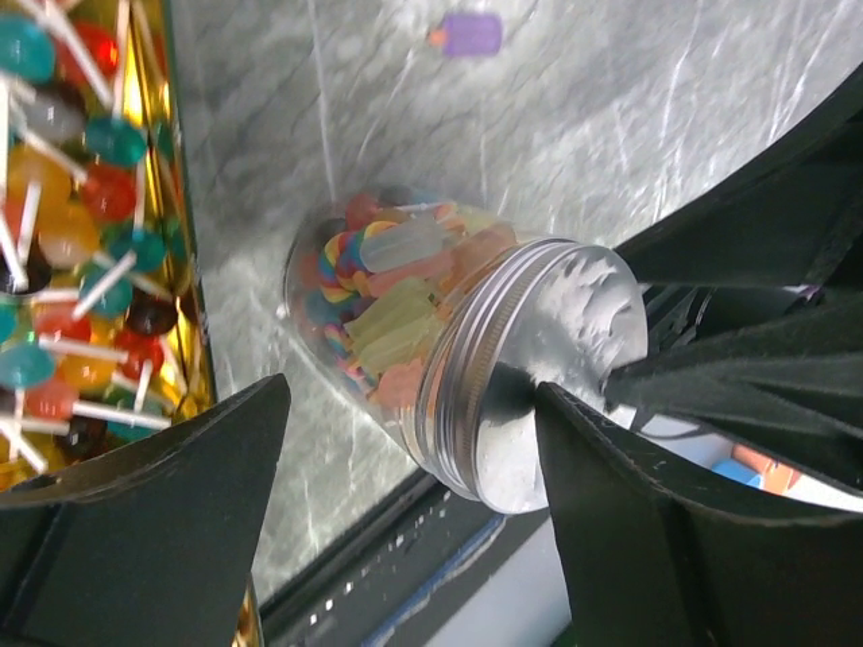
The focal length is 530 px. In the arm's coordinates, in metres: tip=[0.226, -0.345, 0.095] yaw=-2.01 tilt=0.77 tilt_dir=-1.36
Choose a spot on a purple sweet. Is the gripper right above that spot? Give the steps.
Purple sweet: pixel (465, 34)
Where the gripper would land: (408, 389)
Offset right in the image ≈ 0.083 m
Offset up in the image ≈ 0.096 m
Image right, in the arm's axes = (cos(yaw), sin(yaw)) = (cos(-2.01), sin(-2.01)) = (-0.425, -0.905)
Image up, in the arm's axes = (-sin(yaw), cos(yaw)) = (0.905, -0.425)
Move = offset right × image right + offset up × image up = 0.083 × (-0.425, -0.905) + 0.096 × (0.905, -0.425) = (0.052, -0.116) m
Target = tip + move = (0.226, -0.345) + (0.052, -0.116) = (0.278, -0.461) m
Length of the move = √(0.052² + (-0.116)²) = 0.127 m
Lined up (within 0.02 m)? 0.127 ≥ 0.02, so no
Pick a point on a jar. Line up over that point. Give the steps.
Jar: pixel (433, 310)
Where the gripper would land: (408, 389)
Offset right in the image ≈ 0.009 m
Offset up in the image ≈ 0.022 m
Image right, in the arm's axes = (cos(yaw), sin(yaw)) = (cos(-2.01), sin(-2.01)) = (-0.425, -0.905)
Image up, in the arm's axes = (-sin(yaw), cos(yaw)) = (0.905, -0.425)
Move = offset right × image right + offset up × image up = 0.009 × (-0.425, -0.905) + 0.022 × (0.905, -0.425) = (0.016, -0.017) m
Target = tip + move = (0.226, -0.345) + (0.016, -0.017) = (0.242, -0.362) m
Length of the move = √(0.016² + (-0.017)²) = 0.023 m
Lined up already (within 0.02 m)? 0.023 ≥ 0.02, so no
